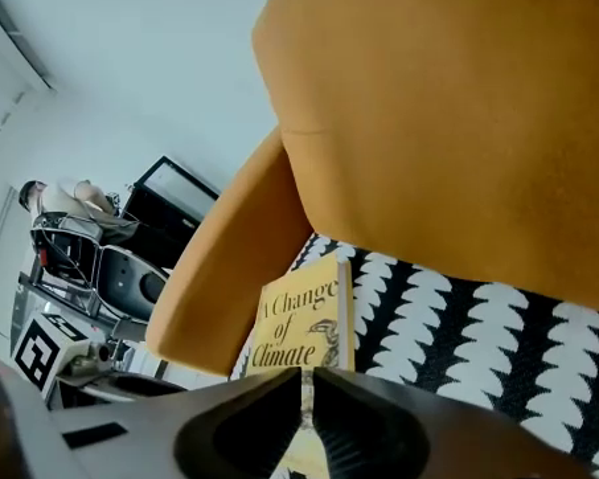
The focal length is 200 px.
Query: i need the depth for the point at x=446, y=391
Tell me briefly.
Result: Approximately 102 millimeters.
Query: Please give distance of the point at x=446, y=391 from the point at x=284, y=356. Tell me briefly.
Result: 165 millimeters
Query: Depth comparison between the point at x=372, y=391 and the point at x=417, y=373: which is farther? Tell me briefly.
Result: It's the point at x=417, y=373.
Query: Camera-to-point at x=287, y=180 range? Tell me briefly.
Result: It's 375 millimeters away.
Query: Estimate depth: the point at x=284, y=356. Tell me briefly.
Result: 205 millimeters from the camera.
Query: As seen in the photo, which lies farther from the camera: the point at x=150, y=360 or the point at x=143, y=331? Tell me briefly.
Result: The point at x=150, y=360 is the more distant one.
